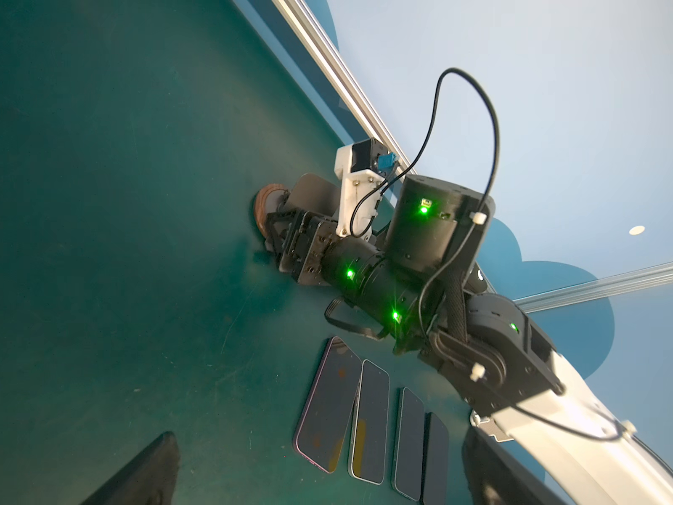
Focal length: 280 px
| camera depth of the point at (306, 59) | 50.5 cm |
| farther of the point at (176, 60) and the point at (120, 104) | the point at (176, 60) |
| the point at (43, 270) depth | 18.8 cm |
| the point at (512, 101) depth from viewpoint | 51.8 cm |
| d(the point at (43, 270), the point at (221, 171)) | 18.8 cm |
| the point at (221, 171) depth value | 33.1 cm |
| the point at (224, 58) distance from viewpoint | 39.6 cm |
